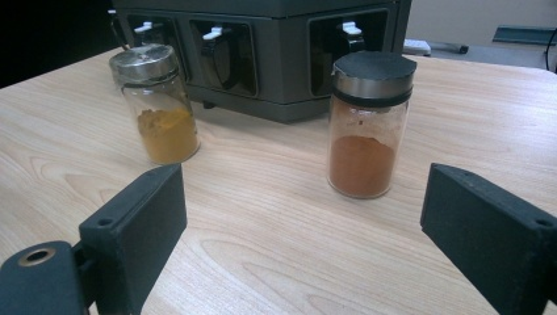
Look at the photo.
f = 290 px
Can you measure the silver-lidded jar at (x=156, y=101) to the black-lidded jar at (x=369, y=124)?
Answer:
approximately 20.2 cm
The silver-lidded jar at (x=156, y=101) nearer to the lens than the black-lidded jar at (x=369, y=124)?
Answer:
no
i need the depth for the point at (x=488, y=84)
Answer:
approximately 43.3 cm
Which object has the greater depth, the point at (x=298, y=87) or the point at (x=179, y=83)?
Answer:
the point at (x=298, y=87)
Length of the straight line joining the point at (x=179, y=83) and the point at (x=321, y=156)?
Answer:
approximately 16.9 cm
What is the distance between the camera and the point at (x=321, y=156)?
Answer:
approximately 31.7 cm
